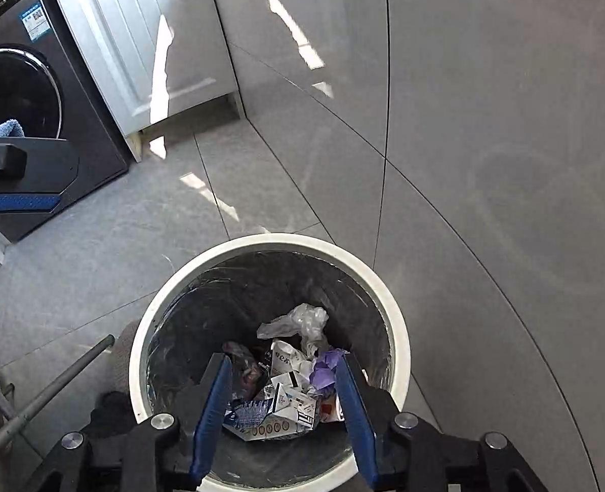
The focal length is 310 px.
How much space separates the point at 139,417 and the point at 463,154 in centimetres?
33.9

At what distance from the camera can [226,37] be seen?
0.781m

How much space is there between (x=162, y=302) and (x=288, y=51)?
1.346 ft

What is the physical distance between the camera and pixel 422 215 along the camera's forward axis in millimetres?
297

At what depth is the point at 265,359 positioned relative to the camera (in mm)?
385

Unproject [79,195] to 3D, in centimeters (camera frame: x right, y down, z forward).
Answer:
(-76.4, -20.0, 87.4)

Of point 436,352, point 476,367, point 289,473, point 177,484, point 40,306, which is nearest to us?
point 177,484

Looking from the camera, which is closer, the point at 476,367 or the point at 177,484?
the point at 177,484

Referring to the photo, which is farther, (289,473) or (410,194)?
(410,194)

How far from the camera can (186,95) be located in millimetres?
873

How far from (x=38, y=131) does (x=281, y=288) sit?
2.974 ft

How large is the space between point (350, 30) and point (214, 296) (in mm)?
318

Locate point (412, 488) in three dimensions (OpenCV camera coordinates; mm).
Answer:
(26, 52, 50)

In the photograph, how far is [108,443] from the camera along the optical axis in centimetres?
5.6

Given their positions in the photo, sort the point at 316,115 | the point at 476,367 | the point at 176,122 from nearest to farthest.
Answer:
the point at 476,367, the point at 316,115, the point at 176,122

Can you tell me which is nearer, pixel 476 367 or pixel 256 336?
pixel 476 367

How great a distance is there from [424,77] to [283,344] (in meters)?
0.328

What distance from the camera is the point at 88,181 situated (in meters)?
0.863

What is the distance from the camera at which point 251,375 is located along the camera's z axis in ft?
1.157

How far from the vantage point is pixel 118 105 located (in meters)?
0.779

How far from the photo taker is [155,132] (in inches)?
42.65

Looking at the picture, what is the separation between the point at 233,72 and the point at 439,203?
34.70 inches

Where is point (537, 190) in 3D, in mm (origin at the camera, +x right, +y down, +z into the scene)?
(144, -39, 149)
